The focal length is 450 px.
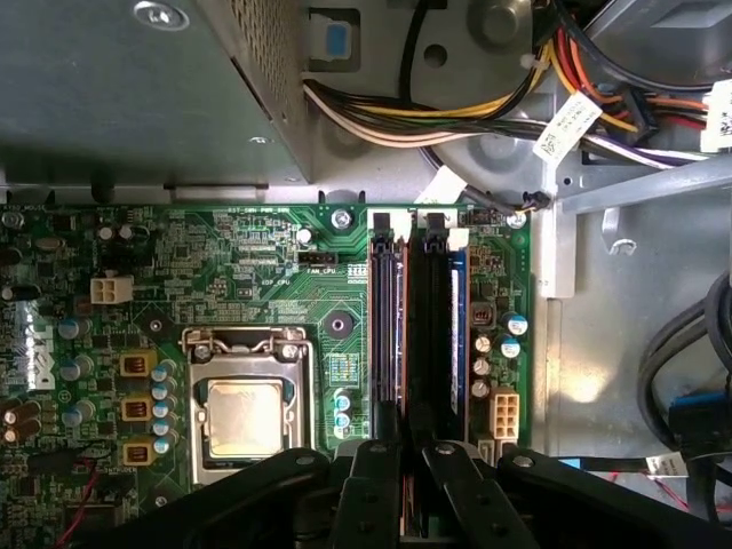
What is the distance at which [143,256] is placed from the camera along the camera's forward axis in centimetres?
18.3

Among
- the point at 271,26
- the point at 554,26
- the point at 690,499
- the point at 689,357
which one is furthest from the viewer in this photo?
the point at 689,357

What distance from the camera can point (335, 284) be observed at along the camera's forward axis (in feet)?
0.61

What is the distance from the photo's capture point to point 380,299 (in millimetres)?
162

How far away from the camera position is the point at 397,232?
17.0cm

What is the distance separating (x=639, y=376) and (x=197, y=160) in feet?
0.68

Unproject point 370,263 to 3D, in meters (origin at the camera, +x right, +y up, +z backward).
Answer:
(0.001, 0.006, -0.168)

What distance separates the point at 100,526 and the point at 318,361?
11.5 centimetres

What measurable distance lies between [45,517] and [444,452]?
0.590 ft

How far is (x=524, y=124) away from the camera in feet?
0.59

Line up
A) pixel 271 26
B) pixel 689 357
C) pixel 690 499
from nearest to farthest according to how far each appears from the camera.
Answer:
pixel 271 26 < pixel 690 499 < pixel 689 357

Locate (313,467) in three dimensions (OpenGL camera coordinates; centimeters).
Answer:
(-1.2, -4.2, -10.2)

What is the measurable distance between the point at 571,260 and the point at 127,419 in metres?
0.20

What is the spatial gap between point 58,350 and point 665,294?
0.27m

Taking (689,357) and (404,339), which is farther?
(689,357)

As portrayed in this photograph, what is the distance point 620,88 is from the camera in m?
0.17

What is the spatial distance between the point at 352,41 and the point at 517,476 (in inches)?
6.85

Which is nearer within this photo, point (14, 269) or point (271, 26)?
point (271, 26)

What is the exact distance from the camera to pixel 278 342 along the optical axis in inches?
7.25

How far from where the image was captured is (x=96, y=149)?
12.7 centimetres

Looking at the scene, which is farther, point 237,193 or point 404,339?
point 237,193

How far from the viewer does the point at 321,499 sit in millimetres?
103

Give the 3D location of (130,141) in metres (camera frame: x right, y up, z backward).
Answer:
(-0.062, 0.036, -0.118)
